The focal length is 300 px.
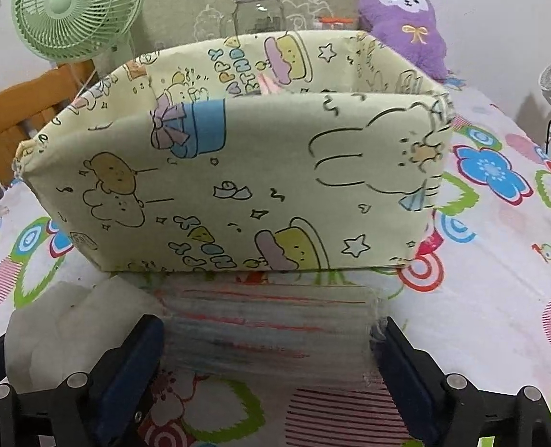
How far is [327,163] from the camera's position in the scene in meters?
0.10

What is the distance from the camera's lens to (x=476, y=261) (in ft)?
0.49

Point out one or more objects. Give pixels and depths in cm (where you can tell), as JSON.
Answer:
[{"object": "flowered bed sheet", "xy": [510, 296], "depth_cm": 12.8}, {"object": "clear-wrapped striped pack", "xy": [269, 325]}]

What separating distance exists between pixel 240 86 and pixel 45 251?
21.3 centimetres

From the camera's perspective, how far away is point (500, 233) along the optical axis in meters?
0.16

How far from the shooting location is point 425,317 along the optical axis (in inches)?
5.15

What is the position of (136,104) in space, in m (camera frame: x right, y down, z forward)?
(-0.110, -0.096, 0.204)

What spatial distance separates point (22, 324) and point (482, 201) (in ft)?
1.00

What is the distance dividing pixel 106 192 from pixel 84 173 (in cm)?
1.4

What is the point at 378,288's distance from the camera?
146 millimetres

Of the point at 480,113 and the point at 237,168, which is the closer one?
the point at 237,168

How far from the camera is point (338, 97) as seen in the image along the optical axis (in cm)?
8.6

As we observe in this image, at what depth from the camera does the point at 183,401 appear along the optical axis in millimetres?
113

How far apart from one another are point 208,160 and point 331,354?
0.09 meters

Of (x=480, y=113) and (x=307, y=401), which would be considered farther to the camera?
(x=480, y=113)

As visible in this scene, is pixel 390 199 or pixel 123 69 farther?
pixel 123 69

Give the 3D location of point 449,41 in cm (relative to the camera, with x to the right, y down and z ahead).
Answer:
(36.2, -38.4, 44.9)

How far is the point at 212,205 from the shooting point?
120 millimetres
